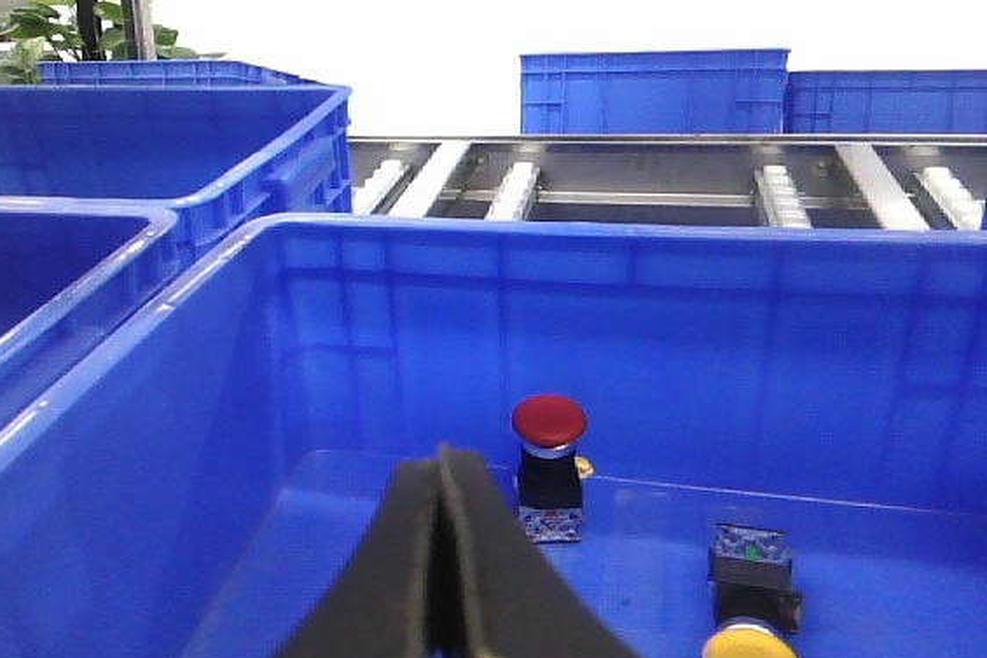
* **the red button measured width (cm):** 3.6
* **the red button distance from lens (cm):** 42.3
